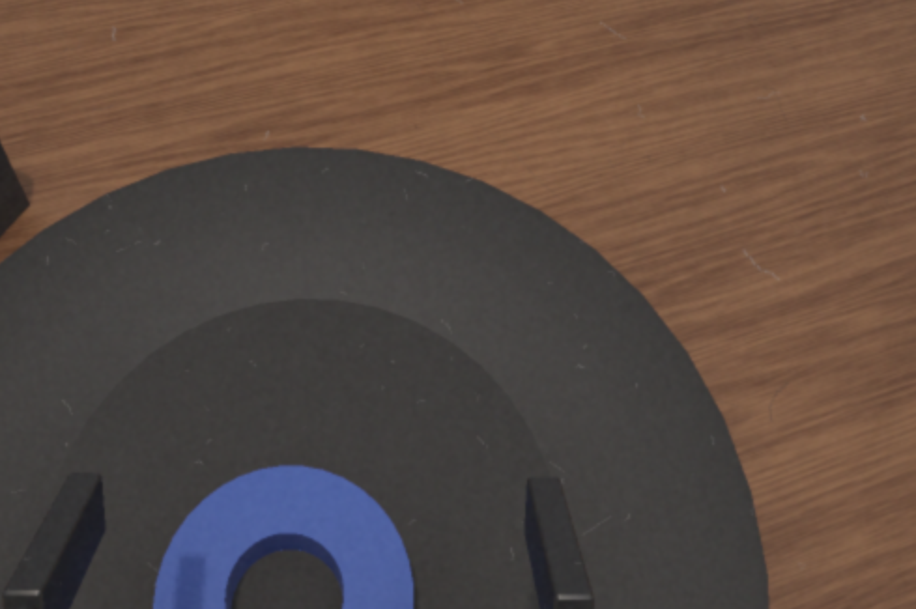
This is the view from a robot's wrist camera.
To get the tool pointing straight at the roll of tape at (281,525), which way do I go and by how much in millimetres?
Move 17 mm to the left and 61 mm down to align with the roll of tape.
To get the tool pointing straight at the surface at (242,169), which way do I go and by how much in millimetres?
Move 40 mm to the left and 14 mm up to align with the surface at (242,169).
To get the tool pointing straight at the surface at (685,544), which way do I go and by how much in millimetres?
Move 100 mm to the right and 75 mm down to align with the surface at (685,544).
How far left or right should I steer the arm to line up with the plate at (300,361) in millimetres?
Roughly 16 mm to the left.
